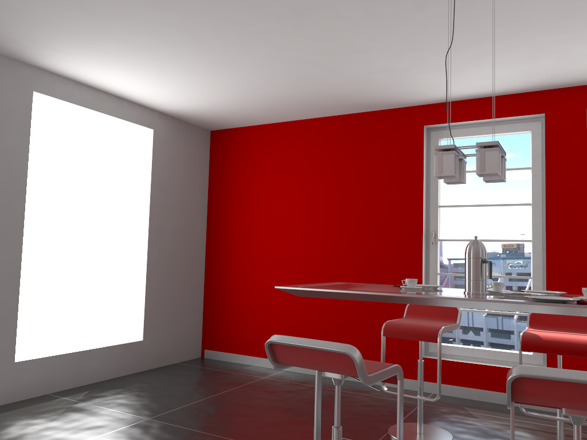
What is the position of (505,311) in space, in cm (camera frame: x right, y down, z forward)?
(181, 79, 434)

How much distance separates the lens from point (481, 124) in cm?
457

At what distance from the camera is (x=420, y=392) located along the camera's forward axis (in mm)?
3385

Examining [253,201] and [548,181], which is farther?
[253,201]

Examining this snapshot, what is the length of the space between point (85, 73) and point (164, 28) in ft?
3.99

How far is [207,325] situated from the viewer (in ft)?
18.8

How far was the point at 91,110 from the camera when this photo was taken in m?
4.52

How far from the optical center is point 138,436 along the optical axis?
319 cm

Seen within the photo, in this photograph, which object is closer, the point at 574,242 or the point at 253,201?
the point at 574,242

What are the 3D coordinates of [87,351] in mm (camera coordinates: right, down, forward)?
(-1788, 1145, 4423)

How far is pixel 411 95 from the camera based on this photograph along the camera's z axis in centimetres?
447

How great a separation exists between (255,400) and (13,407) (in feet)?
5.84

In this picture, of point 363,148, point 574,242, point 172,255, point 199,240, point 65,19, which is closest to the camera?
point 65,19

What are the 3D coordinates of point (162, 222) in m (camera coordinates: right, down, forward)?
(-1.35, 0.02, 5.23)

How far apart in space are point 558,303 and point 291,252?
11.2ft

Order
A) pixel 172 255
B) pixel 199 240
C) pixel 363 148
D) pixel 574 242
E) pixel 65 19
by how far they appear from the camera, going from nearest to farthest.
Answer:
pixel 65 19 < pixel 574 242 < pixel 363 148 < pixel 172 255 < pixel 199 240

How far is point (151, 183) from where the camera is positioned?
5096 millimetres

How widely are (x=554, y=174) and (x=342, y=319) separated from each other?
227cm

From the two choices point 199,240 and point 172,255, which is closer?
point 172,255

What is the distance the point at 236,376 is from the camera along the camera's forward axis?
4886 mm

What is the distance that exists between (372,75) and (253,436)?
2.78 m

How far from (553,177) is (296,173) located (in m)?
2.40

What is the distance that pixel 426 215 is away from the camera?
472cm
